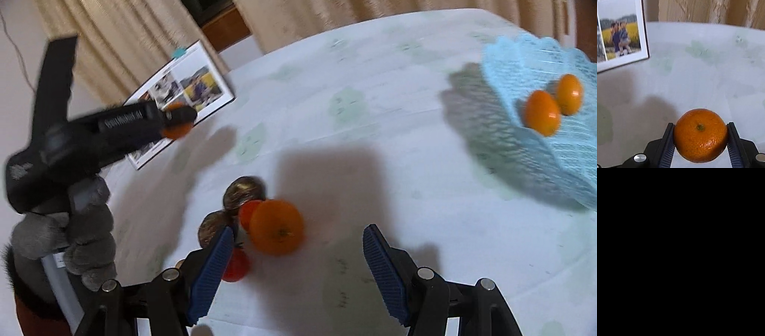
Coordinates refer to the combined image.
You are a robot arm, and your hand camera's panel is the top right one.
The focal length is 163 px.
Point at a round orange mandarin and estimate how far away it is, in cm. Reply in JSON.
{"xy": [700, 135], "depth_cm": 10.0}
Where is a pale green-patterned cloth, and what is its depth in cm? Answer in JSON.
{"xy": [728, 74], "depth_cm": 29.8}
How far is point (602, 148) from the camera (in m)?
0.170
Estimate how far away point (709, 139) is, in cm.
10.0
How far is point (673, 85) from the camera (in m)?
0.263
